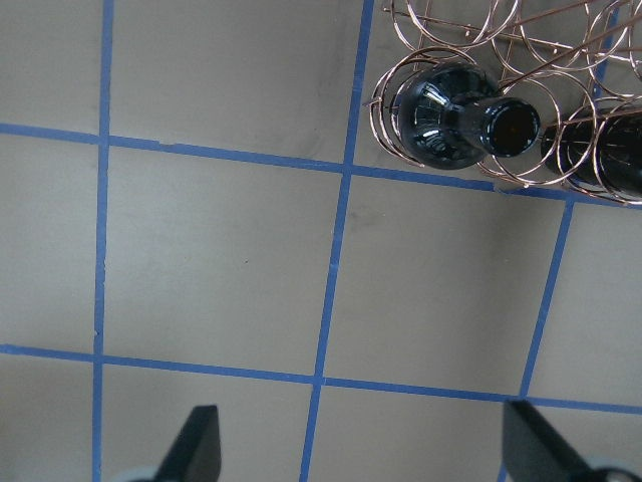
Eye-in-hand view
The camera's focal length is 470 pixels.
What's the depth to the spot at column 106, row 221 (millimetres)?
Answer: 480 millimetres
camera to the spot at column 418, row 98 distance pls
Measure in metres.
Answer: 0.300 metres
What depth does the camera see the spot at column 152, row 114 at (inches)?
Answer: 18.0 inches
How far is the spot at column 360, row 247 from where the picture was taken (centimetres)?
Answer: 49.2 centimetres
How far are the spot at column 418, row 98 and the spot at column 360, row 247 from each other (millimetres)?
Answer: 217 millimetres
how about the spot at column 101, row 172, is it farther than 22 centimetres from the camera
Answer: Yes
